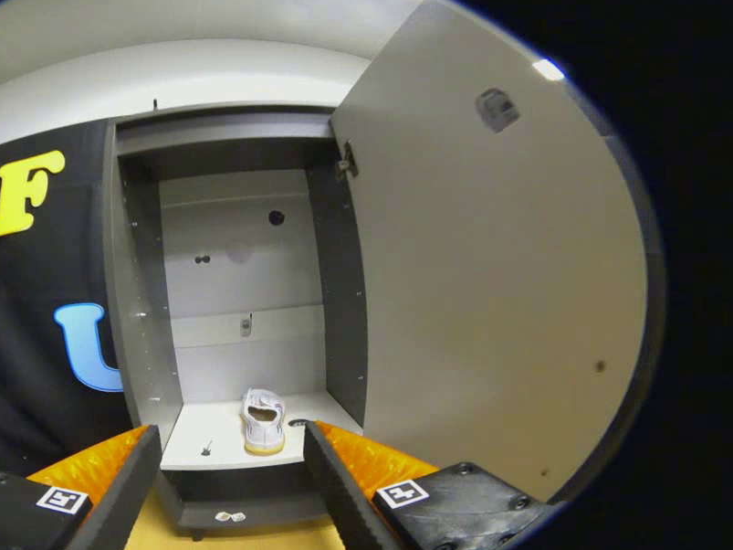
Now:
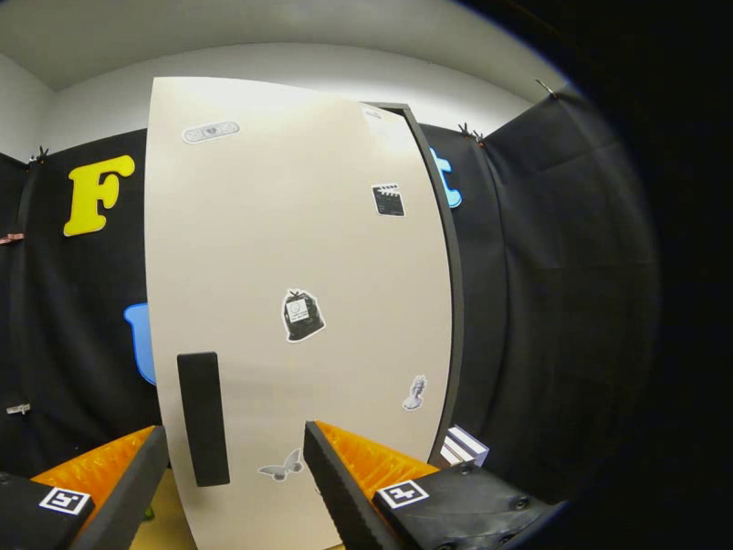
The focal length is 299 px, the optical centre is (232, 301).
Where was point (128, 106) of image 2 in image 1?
[65, 100]
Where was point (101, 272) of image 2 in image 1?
[27, 274]
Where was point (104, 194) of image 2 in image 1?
[32, 191]
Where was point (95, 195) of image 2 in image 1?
[23, 193]
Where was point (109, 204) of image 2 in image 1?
[36, 201]
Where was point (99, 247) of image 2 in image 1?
[24, 247]
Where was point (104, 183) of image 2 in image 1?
[32, 180]
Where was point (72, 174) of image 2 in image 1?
[1, 171]
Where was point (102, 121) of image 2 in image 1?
[37, 115]
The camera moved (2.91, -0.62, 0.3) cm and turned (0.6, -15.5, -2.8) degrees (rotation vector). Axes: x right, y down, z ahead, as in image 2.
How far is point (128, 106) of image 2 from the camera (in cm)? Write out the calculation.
Same point in image 1: (65, 100)
Lens distortion: too large to triangulate
Depth by eye ≈ 88.4 cm
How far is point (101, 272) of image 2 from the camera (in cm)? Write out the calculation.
Same point in image 1: (27, 274)
Lens distortion: too large to triangulate
Depth by eye ≈ 82.8 cm
